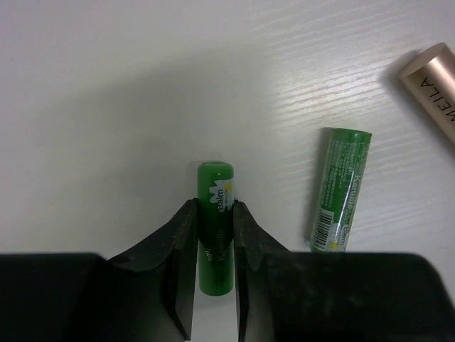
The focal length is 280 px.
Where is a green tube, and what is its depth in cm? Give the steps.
Pixel: (350, 144)
Edge pixels: (320, 188), (357, 195)
Apparent span = √((357 − 320)² + (195 − 188)²) = 38 px
Actual span ≈ 1.8 cm
Distance from the camera = focal length × actual span ÷ apparent span = 280 × 1.8 ÷ 38 = 13.3 cm
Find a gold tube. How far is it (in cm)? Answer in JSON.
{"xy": [429, 75], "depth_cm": 12.0}
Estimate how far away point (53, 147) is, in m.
0.153
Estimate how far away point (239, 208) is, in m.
0.129
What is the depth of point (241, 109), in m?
0.143
